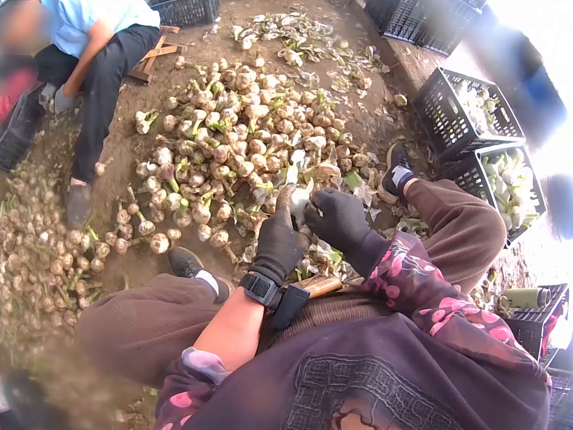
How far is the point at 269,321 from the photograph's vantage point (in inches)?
12.67

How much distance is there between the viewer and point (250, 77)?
77.9 centimetres

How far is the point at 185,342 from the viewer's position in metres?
0.29

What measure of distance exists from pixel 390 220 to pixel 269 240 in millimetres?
545

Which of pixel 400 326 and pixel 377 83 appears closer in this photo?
pixel 400 326

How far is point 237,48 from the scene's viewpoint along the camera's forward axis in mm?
915

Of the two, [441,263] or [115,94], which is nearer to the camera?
[441,263]

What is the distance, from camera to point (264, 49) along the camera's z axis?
0.93 m

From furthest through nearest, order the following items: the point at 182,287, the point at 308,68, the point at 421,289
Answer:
the point at 308,68 > the point at 182,287 > the point at 421,289

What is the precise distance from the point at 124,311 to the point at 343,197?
391 mm

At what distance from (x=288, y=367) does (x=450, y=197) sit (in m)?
0.52

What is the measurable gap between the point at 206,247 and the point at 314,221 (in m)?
0.44

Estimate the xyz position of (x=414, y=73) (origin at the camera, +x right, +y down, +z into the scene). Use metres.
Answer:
(0.594, -0.660, 0.849)

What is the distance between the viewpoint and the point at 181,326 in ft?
1.03

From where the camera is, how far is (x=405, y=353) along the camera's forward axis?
16.9 cm

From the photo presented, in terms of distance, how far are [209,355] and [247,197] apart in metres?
0.53

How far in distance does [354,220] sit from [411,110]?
813 millimetres

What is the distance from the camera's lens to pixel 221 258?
69.3 centimetres

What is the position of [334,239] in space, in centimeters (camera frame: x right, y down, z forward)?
(7.4, 3.8, 36.4)

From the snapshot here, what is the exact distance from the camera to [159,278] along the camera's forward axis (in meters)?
0.54

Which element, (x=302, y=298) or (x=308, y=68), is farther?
(x=308, y=68)

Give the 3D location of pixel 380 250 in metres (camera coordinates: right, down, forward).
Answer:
(0.142, 0.054, 0.341)

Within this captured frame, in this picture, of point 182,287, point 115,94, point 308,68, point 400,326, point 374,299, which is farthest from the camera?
point 308,68
